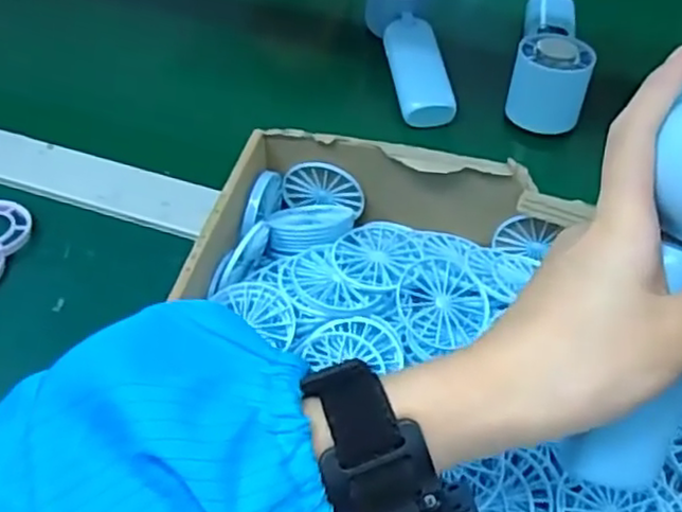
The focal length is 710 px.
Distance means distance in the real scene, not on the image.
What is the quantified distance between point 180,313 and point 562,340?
132 millimetres

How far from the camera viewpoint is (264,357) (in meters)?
0.26

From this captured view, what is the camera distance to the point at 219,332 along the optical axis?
25.7 cm

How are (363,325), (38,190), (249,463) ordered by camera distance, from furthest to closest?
(38,190) > (363,325) > (249,463)

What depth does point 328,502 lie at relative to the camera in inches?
9.24

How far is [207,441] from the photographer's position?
8.37 inches

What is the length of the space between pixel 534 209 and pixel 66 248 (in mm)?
291

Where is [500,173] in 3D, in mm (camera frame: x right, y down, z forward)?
(88, -45, 389)

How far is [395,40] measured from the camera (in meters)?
0.55

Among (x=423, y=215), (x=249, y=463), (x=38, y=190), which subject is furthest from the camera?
(x=38, y=190)

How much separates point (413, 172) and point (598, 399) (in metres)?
0.20

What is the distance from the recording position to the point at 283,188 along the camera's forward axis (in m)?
0.44

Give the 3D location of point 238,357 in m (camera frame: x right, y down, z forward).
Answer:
(-0.035, 0.035, 0.249)

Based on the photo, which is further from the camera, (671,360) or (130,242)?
(130,242)

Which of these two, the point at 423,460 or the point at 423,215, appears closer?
the point at 423,460

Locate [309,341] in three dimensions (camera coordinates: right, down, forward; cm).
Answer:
(-1.6, 4.3, 36.1)

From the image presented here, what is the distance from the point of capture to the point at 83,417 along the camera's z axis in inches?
8.76

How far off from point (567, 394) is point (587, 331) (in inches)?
0.87

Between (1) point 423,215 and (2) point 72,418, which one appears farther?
(1) point 423,215

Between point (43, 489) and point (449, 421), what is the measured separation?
0.414 feet

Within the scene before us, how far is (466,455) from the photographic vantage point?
0.784 ft

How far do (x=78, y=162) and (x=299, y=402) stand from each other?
334mm

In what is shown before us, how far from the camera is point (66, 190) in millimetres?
482
